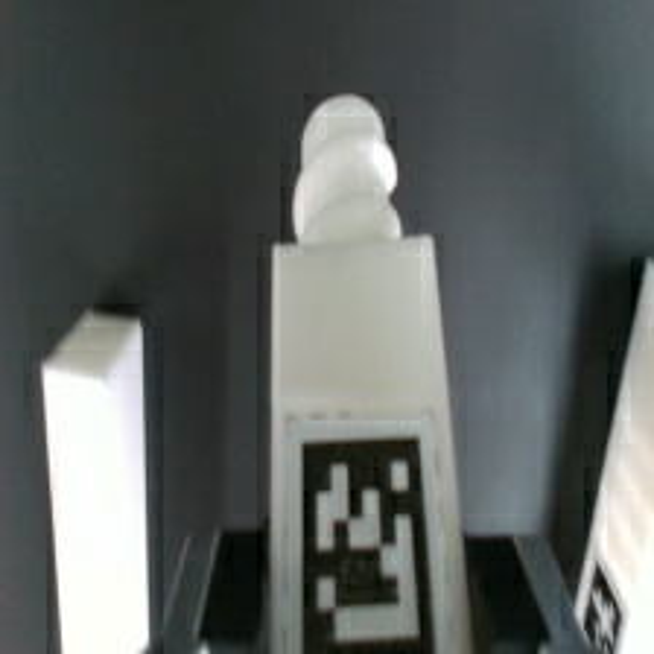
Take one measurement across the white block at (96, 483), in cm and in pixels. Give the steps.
Real size ≈ 3.4 cm
Edges: (51, 484), (144, 482)
Apparent size = √((144 − 51)² + (484 − 482)²) = 93 px
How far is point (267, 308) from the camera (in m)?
0.175
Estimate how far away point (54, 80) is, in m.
0.160
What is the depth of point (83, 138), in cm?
16.4
